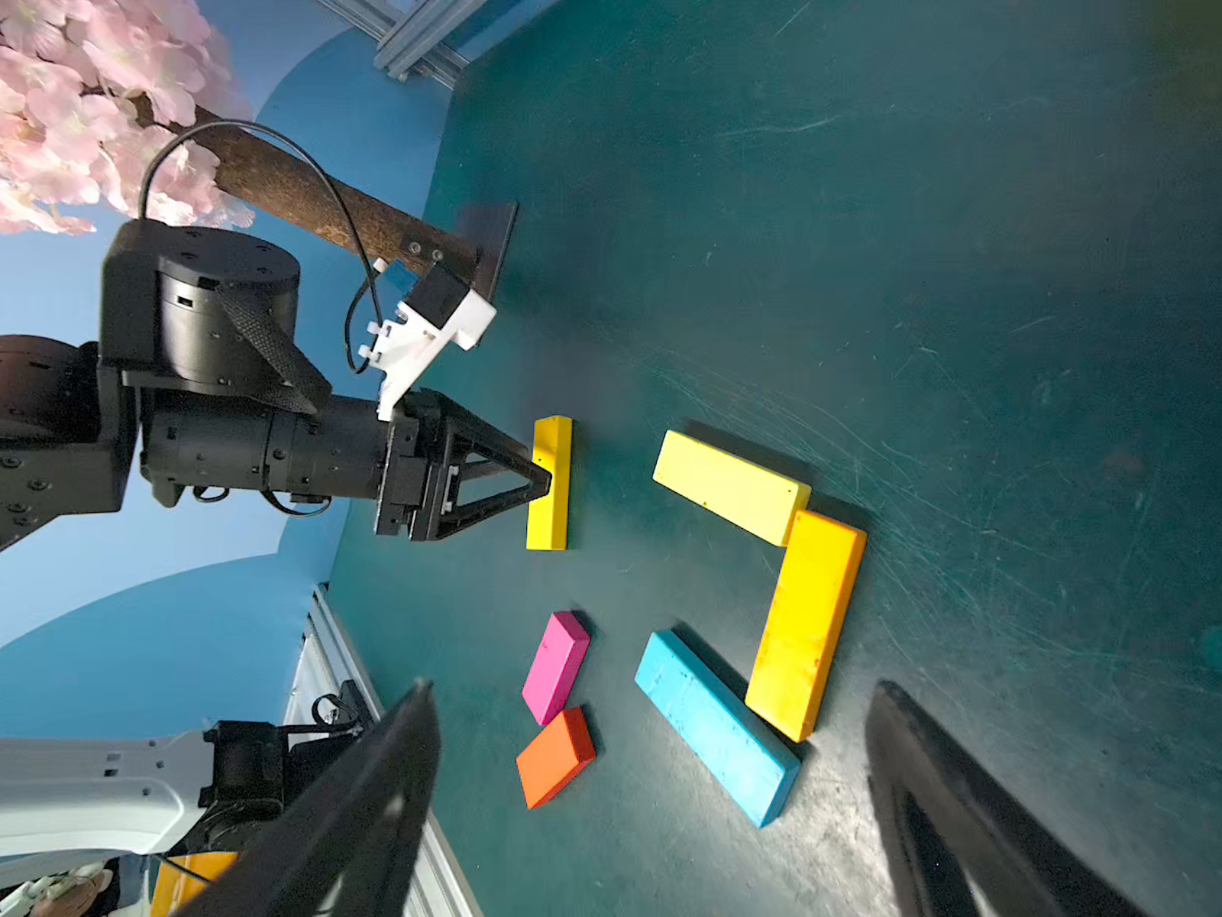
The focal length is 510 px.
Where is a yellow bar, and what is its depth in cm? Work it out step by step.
Pixel: (825, 549)
Edge pixels: (774, 726), (833, 520)
Size in the image = √((833 − 774)² + (726 − 520)²) = 214 px
Physical size ≈ 8.9 cm
Distance from the camera = focal length × physical size / size in the image = 510 × 8.9 / 214 = 21.2 cm
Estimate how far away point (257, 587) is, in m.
0.72
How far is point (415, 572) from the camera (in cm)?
53.1
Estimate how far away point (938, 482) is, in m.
0.21
